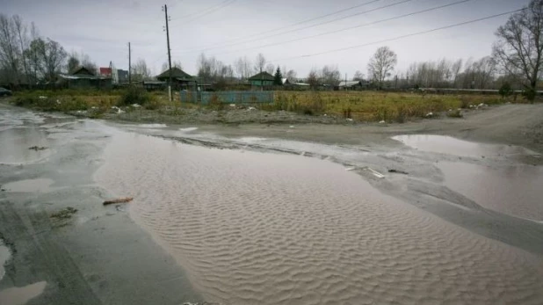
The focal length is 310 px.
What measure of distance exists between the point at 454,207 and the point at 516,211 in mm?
1116

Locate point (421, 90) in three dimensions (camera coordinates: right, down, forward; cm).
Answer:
(3539, -1474, 7325)

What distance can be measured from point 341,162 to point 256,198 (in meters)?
3.87

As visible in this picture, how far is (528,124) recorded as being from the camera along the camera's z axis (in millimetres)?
16281

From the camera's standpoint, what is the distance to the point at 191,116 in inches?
784

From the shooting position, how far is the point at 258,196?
6.59 metres

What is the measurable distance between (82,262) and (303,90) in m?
59.4

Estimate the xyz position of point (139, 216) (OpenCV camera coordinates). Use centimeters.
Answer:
(-233, 113, 547)

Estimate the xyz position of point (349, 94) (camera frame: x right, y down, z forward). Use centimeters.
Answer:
(1305, -973, 5203)

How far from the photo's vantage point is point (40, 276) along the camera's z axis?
3.65 metres

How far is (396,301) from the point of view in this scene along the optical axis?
3406mm

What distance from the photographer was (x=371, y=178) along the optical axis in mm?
7875

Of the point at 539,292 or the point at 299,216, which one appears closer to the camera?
the point at 539,292

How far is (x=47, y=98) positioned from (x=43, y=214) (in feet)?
110

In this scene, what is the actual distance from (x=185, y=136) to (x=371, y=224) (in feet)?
33.0

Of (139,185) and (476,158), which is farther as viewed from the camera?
(476,158)

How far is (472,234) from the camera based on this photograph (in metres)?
5.07

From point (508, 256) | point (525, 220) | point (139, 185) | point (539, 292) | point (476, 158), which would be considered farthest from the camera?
point (476, 158)

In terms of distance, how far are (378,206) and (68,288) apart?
516 centimetres

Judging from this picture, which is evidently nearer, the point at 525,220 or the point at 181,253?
the point at 181,253

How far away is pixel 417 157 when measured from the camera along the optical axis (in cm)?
991

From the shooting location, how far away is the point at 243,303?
10.9ft

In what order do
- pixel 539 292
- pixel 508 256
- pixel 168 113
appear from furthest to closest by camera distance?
pixel 168 113
pixel 508 256
pixel 539 292
